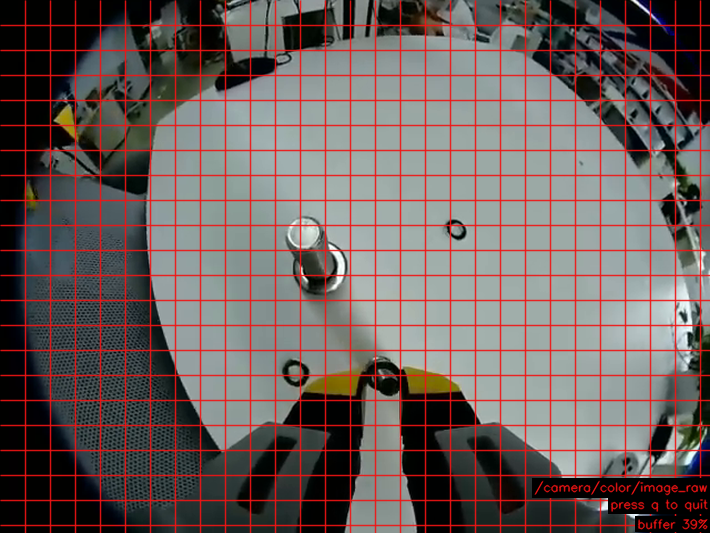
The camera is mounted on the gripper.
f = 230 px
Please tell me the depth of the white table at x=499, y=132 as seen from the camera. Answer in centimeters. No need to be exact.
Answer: 24 centimetres
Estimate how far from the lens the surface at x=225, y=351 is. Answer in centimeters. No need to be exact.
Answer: 15 centimetres
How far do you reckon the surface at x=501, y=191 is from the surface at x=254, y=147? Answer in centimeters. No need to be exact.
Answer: 27 centimetres
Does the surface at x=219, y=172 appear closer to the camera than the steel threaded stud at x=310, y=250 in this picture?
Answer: Nope
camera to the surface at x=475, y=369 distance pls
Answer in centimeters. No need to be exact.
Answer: 15 centimetres
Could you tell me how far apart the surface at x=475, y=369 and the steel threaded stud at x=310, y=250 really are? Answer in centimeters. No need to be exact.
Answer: 15 centimetres
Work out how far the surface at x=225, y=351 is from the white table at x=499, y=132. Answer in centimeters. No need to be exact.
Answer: 39 centimetres
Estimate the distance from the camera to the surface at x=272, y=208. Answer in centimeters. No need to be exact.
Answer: 18 centimetres
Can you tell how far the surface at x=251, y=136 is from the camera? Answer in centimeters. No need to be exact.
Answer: 21 centimetres
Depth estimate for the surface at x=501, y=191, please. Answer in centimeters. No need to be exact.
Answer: 21 centimetres
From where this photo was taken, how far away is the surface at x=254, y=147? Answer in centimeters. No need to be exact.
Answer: 21 centimetres
